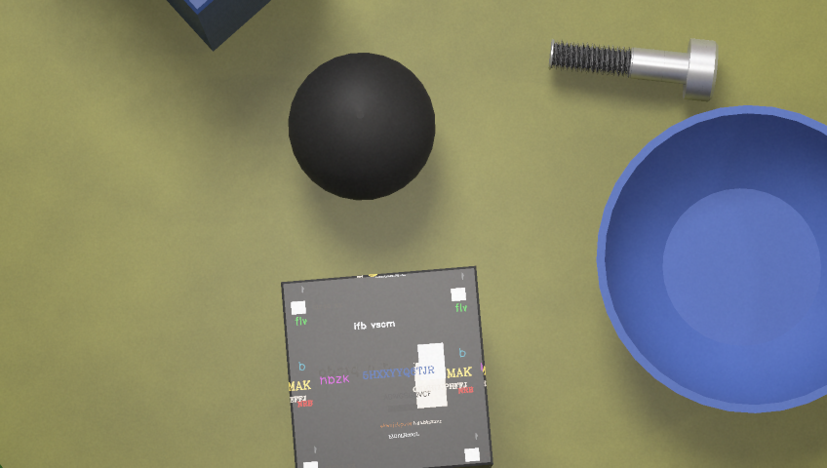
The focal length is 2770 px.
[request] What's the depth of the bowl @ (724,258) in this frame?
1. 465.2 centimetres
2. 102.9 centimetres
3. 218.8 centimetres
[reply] 2
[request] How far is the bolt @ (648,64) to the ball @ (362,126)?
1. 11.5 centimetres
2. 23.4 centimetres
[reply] 1
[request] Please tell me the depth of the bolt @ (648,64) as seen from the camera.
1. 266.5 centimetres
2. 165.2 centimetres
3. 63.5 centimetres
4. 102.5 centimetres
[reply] 4
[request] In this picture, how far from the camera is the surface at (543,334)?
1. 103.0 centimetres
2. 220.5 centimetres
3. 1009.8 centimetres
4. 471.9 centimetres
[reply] 1
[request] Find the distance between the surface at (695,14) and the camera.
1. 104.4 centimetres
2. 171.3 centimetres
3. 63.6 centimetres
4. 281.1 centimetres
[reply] 1
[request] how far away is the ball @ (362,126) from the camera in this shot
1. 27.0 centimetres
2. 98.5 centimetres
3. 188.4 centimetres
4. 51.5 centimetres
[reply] 2
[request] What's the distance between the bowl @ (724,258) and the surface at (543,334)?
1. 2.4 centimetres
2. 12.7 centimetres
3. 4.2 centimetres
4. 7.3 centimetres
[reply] 4
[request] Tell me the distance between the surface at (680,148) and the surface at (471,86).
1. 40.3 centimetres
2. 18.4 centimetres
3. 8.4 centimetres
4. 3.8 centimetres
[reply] 3
